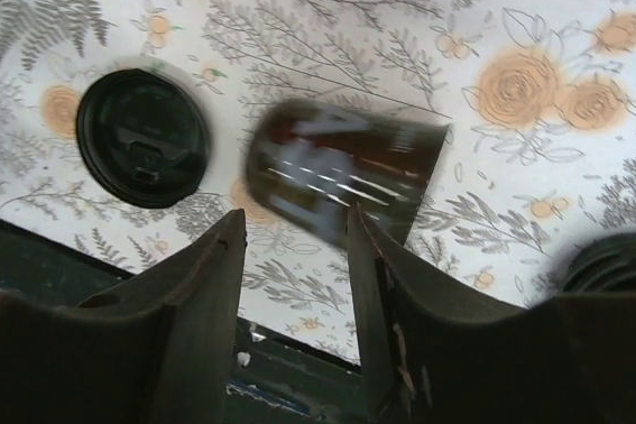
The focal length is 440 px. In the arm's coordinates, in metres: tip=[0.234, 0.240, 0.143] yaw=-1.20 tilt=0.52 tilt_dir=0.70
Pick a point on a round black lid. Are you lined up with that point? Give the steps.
Round black lid: at (144, 137)
Going straight down, the gripper lands at: (335, 123)
Gap right in the image ~ -0.128 m
Gap up in the image ~ -0.021 m
Image right, in the arm's axes = (cos(yaw), sin(yaw)) = (cos(-1.20), sin(-1.20)) = (0.362, -0.932)
Image up, in the arm's axes = (-sin(yaw), cos(yaw)) = (0.932, 0.362)
Move = gap right * image right + gap up * image up = -0.128 * (0.362, -0.932) + (-0.021) * (0.932, 0.362) = (-0.066, 0.112) m
Goal = tip + move = (0.234, 0.240) + (-0.066, 0.112) = (0.168, 0.352) m
Length of the move = sqrt((-0.066)**2 + 0.112**2) = 0.130 m
Lined up (within 0.02 m)? 0.130 >= 0.02, so no
